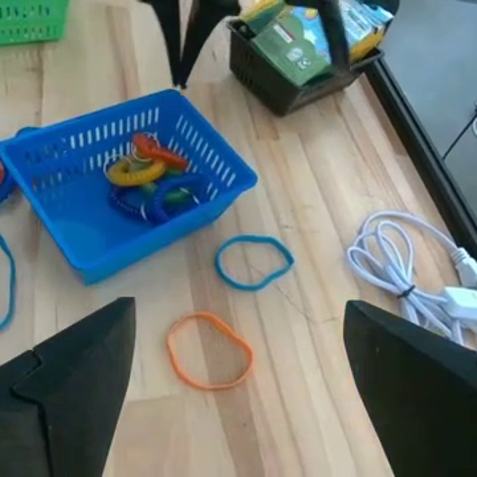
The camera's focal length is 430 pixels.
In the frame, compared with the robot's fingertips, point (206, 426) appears lower.
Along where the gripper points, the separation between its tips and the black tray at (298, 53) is 36.0 cm.
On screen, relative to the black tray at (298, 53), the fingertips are lower.
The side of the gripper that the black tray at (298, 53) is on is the right.
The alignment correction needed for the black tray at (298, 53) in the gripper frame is 7.6 cm right and 8.0 cm up.
